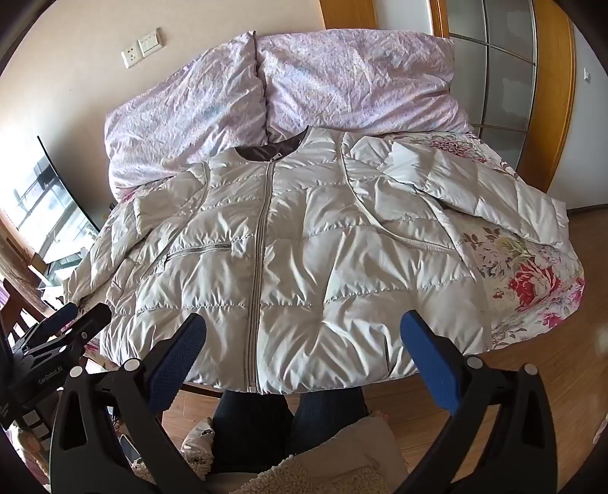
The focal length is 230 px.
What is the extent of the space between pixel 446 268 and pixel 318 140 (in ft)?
1.267

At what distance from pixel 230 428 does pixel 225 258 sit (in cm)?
36.4

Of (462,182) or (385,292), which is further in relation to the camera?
(462,182)

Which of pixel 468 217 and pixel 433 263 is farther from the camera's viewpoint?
pixel 468 217

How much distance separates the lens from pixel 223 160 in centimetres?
51.1

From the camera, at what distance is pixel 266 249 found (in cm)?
30.1

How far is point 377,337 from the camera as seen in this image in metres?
0.194

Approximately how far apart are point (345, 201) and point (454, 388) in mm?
305

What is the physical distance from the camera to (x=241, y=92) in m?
0.502

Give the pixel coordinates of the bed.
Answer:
(532,289)

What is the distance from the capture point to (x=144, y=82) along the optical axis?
52.6 cm

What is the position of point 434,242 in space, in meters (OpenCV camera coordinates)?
(0.161, -0.006, 0.255)

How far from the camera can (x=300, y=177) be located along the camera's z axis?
0.411 meters

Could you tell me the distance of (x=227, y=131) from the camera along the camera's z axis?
53.6 centimetres

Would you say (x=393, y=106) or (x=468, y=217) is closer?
(x=468, y=217)

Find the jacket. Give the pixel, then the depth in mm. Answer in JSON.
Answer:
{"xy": [296, 251], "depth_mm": 297}

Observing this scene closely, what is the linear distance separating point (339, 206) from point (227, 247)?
6.63 inches

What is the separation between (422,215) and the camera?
287 mm

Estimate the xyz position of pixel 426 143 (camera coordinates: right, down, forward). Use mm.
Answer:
(303, -255, 476)
